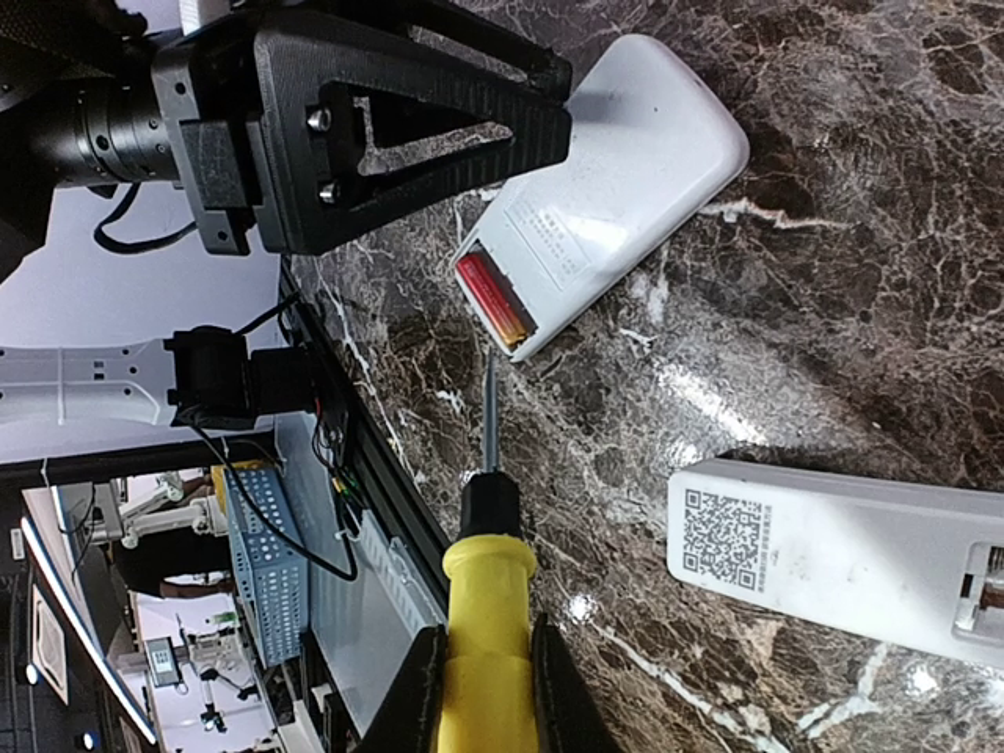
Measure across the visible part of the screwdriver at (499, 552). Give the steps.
Physical size ≈ 1.7 cm
Opposite edges: (446, 552), (532, 552)
Apparent size = 532 - 446 = 86 px
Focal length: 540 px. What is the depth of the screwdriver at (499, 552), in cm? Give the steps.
Depth = focal length * physical size / apparent size = 540 * 1.7 / 86 = 10.7 cm
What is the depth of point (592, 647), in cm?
21.4
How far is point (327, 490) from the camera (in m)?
0.533
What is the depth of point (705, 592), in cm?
16.2
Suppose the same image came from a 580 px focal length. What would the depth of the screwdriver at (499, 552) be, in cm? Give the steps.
Depth = focal length * physical size / apparent size = 580 * 1.7 / 86 = 11.5 cm
